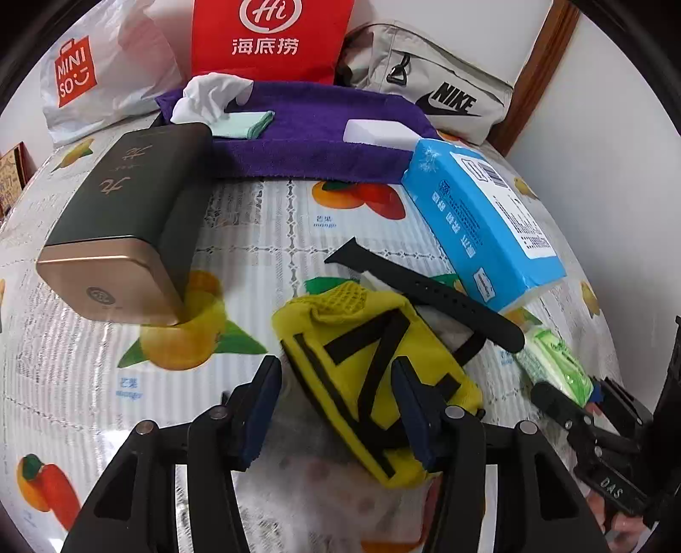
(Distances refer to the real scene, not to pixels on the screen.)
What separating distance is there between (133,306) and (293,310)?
85 millimetres

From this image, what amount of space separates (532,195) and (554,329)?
32.0 cm

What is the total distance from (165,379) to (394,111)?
404mm

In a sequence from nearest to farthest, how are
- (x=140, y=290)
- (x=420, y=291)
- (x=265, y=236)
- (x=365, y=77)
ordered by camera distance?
(x=140, y=290)
(x=420, y=291)
(x=265, y=236)
(x=365, y=77)

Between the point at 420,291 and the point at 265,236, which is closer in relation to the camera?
the point at 420,291

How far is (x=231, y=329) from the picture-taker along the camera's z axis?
13.4cm

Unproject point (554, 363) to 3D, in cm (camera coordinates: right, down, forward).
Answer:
(15.0, 4.7, 12.9)

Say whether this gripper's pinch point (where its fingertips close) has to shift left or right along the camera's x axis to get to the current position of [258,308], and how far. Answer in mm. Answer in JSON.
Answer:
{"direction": "left", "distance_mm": 44}

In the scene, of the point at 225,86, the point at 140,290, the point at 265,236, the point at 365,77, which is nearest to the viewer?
the point at 140,290

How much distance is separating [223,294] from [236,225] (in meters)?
0.06

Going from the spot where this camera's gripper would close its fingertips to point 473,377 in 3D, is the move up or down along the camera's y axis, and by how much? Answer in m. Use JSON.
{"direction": "down", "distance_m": 0.020}

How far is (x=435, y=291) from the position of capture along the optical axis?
142 mm

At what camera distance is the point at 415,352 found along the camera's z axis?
0.13 meters

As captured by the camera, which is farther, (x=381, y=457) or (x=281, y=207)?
(x=281, y=207)

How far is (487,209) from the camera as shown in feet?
0.51

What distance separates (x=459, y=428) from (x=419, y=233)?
174 mm

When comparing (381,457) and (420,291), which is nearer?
(381,457)

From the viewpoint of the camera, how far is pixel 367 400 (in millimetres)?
113

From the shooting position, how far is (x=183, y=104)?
180mm

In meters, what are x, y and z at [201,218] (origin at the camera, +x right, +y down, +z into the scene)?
(-0.090, -0.052, 0.154)

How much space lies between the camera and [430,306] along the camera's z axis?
0.471ft

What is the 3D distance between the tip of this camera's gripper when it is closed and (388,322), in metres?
0.03

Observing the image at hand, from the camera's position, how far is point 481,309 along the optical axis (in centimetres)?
12.9

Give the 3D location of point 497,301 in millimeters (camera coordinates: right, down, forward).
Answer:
(112, 4, 157)

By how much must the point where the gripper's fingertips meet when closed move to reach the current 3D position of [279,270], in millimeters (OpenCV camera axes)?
(-35, -50, 30)

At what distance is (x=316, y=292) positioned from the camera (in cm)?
15.8

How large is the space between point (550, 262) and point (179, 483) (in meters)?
0.28
